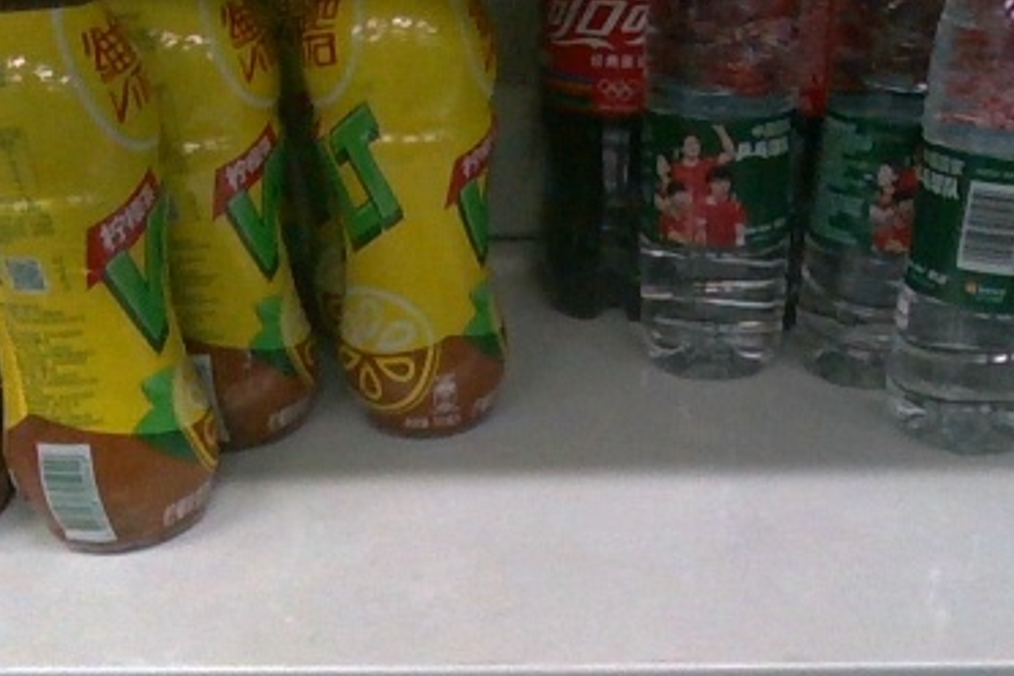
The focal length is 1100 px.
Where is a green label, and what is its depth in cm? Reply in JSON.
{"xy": [1004, 227], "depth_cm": 37.7}
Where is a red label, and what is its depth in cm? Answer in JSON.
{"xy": [598, 9], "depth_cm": 46.2}
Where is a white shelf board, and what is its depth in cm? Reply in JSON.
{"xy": [658, 576], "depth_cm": 36.0}
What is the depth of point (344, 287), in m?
0.42
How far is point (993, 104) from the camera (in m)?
0.36
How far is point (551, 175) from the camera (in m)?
0.52
